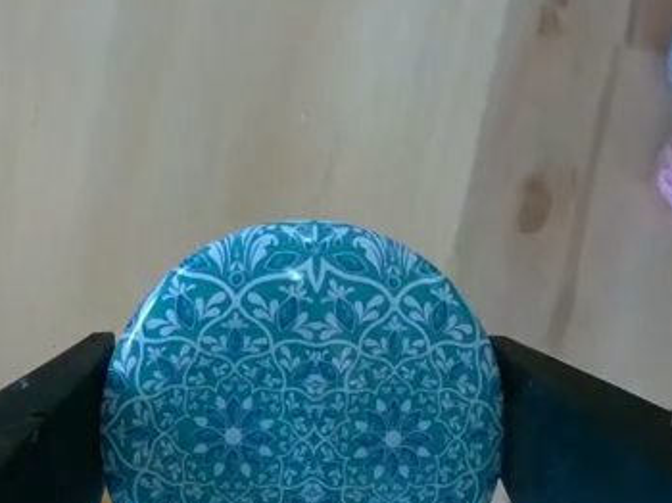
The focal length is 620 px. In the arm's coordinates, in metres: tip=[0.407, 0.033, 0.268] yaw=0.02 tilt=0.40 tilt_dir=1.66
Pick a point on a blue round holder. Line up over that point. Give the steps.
Blue round holder: pixel (302, 409)
Going straight down, the gripper lands at: (302, 376)
Error right in the image ≈ -0.001 m
Error up in the image ≈ -0.001 m
Image right, in the arm's axes = (cos(yaw), sin(yaw)) = (cos(0.02), sin(0.02)) = (1.000, 0.020)
Image up, in the arm's axes = (-sin(yaw), cos(yaw)) = (-0.020, 1.000)
Move = error right * image right + error up * image up = -0.001 * (1.000, 0.020) + (-0.001) * (-0.020, 1.000) = (-0.001, -0.001) m
New position = tip + move = (0.407, 0.033) + (-0.001, -0.001) = (0.406, 0.032) m
Distance to move = sqrt((-0.001)^2 + (-0.001)^2) = 0.001 m
Already lined up (within 0.02 m)? 0.001 < 0.02, so yes
